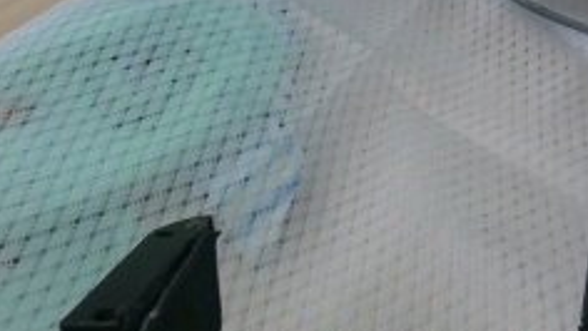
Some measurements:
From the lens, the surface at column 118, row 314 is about 6.9 cm away.
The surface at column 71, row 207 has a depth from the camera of 19.6 cm.
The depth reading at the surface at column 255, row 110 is 22.6 cm.
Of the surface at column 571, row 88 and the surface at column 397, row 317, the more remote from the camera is the surface at column 571, row 88.
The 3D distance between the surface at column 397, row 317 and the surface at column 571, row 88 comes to 15.3 cm.
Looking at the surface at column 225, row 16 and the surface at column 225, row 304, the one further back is the surface at column 225, row 16.
